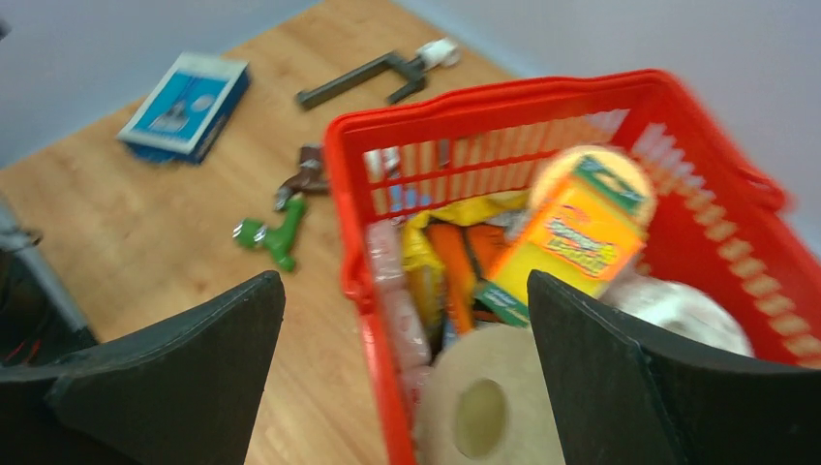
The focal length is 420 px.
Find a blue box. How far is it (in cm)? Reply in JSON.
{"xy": [172, 130], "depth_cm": 55.5}
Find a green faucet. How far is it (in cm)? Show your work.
Location: (255, 236)
Opposite edges: (240, 223), (295, 233)
Apparent size = √((295 − 240)² + (233 − 223)²) = 56 px
Physical size ≈ 7.1 cm
Distance from the camera = focal length × physical size ÷ apparent size = 420 × 7.1 ÷ 56 = 53.2 cm
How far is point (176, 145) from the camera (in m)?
0.544
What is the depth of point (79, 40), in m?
0.590
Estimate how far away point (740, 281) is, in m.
0.339
